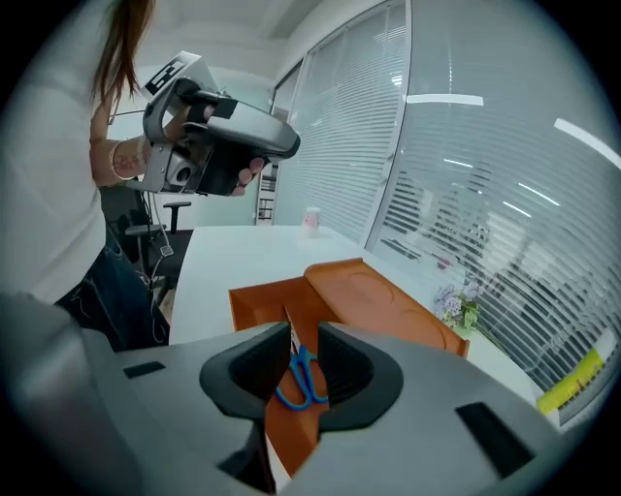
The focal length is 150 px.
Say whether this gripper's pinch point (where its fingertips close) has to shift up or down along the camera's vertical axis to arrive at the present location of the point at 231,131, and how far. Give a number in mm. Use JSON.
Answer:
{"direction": "up", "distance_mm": 143}

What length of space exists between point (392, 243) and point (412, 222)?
0.10m

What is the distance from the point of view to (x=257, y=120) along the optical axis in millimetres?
89

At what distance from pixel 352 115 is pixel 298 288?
0.80 metres

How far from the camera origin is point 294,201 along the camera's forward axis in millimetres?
1053

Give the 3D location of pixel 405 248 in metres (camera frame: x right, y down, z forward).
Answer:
(0.318, -0.001, 0.449)

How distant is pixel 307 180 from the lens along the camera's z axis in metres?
0.91

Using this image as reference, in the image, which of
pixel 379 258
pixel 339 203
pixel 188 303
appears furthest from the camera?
pixel 339 203

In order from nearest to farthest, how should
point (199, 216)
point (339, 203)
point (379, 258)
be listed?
point (379, 258), point (339, 203), point (199, 216)

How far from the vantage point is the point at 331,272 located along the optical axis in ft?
0.79

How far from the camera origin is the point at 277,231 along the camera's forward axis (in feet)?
1.77

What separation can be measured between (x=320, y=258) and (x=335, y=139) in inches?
25.75

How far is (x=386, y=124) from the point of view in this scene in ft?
1.40

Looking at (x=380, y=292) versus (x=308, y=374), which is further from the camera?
(x=380, y=292)

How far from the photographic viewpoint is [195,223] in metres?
1.67

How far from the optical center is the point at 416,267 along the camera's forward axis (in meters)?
0.42

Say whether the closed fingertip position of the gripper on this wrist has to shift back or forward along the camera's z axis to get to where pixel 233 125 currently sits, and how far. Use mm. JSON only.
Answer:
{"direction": "back", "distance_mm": 22}

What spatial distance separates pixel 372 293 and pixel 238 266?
0.890ft

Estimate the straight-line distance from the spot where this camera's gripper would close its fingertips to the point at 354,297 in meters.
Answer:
0.12

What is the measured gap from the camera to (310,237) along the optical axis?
1.777ft

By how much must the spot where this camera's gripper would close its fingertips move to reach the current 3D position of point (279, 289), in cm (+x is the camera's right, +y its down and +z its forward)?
(-4.0, 0.7, 10.5)

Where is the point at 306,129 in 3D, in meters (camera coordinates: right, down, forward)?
(-0.037, -0.846, 0.868)

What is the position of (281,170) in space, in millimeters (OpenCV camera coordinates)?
(-266, -706, 1225)

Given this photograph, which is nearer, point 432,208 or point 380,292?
point 380,292

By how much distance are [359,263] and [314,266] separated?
0.10 meters

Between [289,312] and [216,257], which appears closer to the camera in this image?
[289,312]

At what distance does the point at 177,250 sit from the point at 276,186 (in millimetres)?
1014
